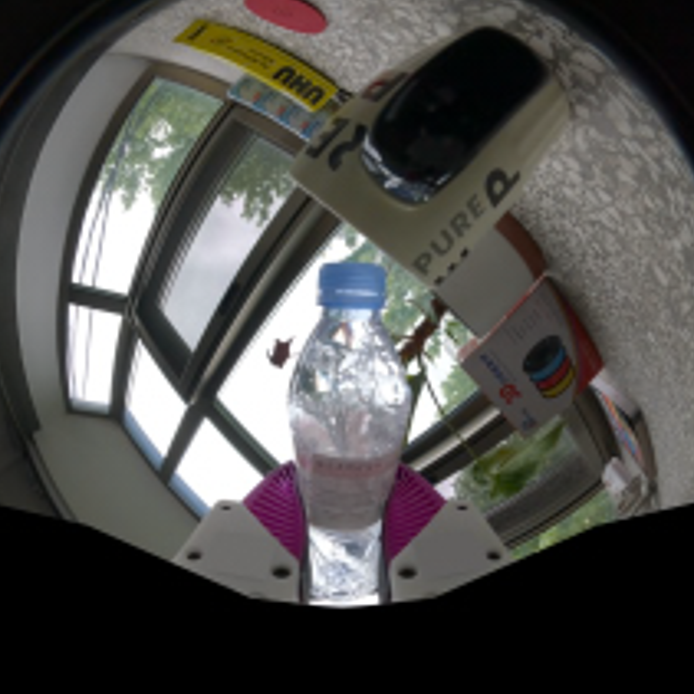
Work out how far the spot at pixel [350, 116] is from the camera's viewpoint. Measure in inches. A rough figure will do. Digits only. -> 3
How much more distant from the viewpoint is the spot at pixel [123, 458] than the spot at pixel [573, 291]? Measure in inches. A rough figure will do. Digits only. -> 45
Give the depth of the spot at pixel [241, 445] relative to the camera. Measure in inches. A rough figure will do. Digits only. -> 45
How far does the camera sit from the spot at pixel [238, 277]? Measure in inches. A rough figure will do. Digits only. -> 31
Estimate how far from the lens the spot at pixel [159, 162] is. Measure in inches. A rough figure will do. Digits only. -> 30
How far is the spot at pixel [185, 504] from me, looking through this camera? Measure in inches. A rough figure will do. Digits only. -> 60
